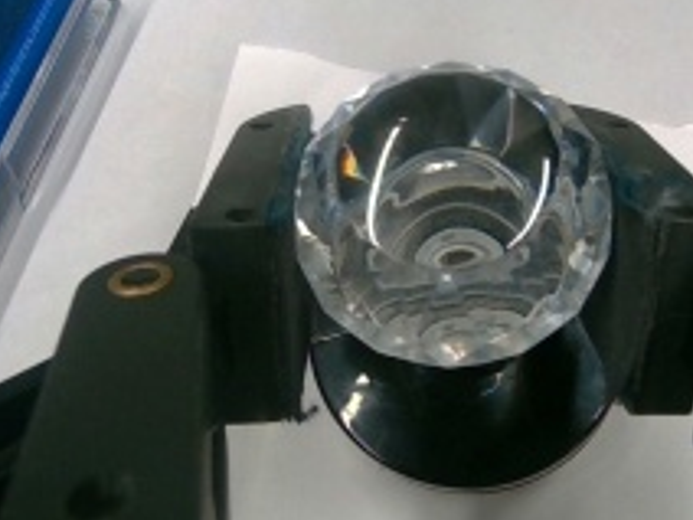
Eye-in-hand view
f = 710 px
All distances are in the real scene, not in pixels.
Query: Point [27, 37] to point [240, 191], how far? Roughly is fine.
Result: 0.09m
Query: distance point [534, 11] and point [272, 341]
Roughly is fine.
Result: 0.11m
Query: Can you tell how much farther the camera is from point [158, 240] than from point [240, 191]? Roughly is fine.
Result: 0.06m
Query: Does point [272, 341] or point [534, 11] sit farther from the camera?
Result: point [534, 11]
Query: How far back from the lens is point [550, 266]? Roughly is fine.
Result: 0.09m
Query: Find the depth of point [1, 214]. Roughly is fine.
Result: 0.15m
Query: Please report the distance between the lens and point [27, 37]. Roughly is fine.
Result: 0.15m
